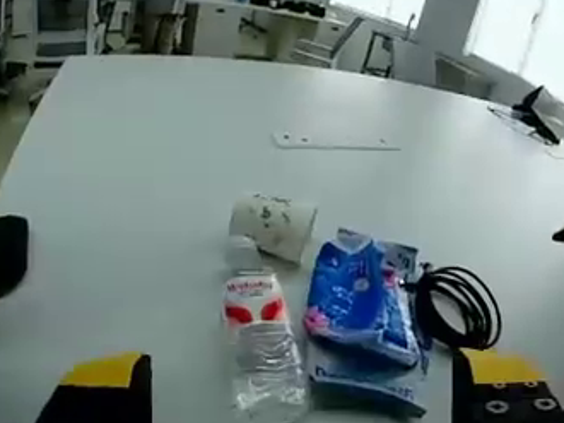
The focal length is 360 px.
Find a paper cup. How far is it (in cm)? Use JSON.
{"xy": [279, 225], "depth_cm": 36.0}
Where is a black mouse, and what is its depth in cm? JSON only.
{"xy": [5, 235], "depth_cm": 27.4}
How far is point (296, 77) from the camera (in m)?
1.023
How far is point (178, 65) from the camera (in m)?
0.904
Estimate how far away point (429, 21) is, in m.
3.117
